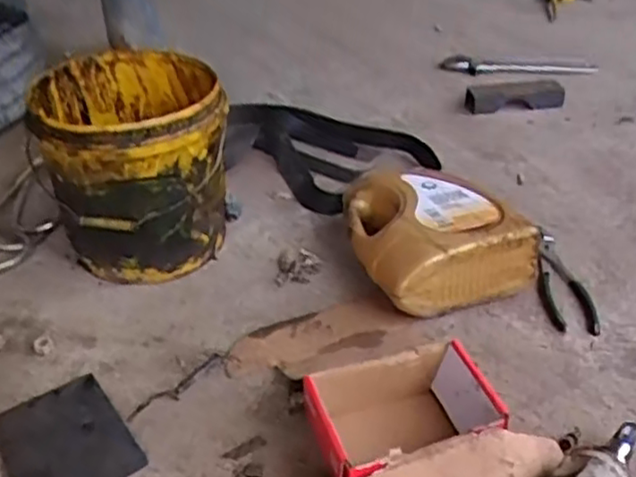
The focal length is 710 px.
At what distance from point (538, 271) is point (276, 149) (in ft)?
1.792

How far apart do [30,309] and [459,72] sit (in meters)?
0.971

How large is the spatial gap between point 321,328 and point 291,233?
23.2 centimetres

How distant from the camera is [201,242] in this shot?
102.5cm

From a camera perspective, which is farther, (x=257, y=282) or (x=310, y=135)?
(x=310, y=135)

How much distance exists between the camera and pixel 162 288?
1015 mm

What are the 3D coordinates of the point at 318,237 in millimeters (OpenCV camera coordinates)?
(0, -1, 1089)

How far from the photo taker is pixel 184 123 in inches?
36.09

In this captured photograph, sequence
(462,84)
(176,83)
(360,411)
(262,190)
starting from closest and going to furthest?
(360,411)
(176,83)
(262,190)
(462,84)

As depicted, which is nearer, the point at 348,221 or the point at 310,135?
the point at 348,221

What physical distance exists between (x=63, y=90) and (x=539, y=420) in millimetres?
777

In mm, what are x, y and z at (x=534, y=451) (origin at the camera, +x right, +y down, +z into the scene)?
(226, 223, 737)

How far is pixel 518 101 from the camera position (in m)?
1.376

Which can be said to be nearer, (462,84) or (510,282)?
(510,282)

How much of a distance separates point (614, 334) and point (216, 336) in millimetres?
522

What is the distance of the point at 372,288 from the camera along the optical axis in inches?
37.83

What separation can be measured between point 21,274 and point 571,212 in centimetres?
84.7

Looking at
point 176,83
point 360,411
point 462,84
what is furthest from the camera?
point 462,84

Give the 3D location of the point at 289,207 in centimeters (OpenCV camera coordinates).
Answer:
(-4.7, -5.1, 117.8)

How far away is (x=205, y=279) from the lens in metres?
1.032

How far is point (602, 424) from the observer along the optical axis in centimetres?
79.7

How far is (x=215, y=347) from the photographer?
934 mm

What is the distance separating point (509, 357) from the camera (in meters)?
0.900
